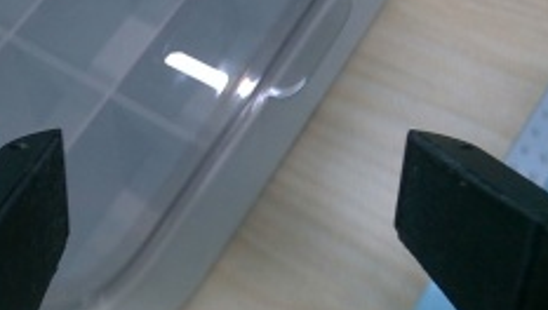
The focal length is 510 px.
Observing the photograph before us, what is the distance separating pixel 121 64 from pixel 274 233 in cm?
9.4

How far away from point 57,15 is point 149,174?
90 mm

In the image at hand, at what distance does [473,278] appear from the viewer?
85 mm

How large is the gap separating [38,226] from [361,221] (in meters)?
0.159

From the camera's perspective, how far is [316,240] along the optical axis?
21.7 centimetres

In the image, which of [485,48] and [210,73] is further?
[485,48]

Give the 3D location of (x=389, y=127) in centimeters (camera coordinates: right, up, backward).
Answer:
(4.9, 1.2, -23.4)

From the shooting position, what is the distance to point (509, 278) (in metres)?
0.077

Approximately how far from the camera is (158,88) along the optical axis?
17.7cm

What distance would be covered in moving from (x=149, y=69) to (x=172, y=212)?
2.44 inches

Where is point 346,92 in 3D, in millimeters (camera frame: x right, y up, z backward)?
(32, 29, -242)

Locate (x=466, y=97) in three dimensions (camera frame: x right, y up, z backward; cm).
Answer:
(8.2, 2.5, -23.7)

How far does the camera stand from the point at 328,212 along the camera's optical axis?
221 millimetres

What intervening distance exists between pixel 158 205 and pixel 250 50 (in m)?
0.063

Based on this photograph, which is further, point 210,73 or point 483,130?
point 483,130

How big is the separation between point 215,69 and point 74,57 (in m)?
0.058

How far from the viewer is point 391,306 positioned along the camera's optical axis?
0.674ft

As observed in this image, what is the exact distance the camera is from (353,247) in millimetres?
215

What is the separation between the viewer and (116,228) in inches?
5.83

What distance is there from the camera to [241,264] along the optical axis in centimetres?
21.6

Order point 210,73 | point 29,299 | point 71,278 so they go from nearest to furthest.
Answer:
point 29,299 → point 71,278 → point 210,73

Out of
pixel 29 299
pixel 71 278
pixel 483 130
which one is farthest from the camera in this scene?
pixel 483 130

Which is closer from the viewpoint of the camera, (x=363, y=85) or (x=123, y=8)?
(x=123, y=8)
